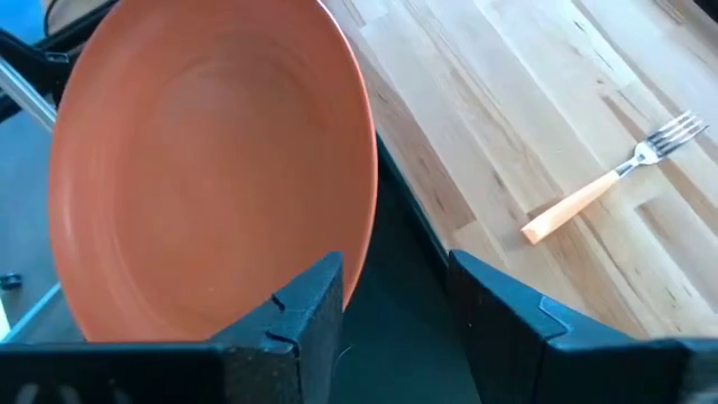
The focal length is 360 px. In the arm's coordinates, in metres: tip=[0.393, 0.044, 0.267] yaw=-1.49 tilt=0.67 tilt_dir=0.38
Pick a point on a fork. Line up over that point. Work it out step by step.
Fork: at (687, 127)
Spot straight below the gripper: (435, 294)
Error right in the image ≈ 0.256 m
Error up in the image ≈ 0.163 m
Image right, in the arm's axes = (cos(yaw), sin(yaw)) = (cos(-1.49), sin(-1.49)) = (0.081, -0.997)
Image up, in the arm's axes = (-sin(yaw), cos(yaw)) = (0.997, 0.081)
Move = error right · image right + error up · image up = 0.256 · (0.081, -0.997) + 0.163 · (0.997, 0.081) = (0.183, -0.242) m
Target = tip + move = (0.393, 0.044) + (0.183, -0.242) = (0.576, -0.198) m
Length of the move = √(0.183² + (-0.242)²) = 0.303 m
Already lined up (within 0.02 m)? 0.303 ≥ 0.02, so no
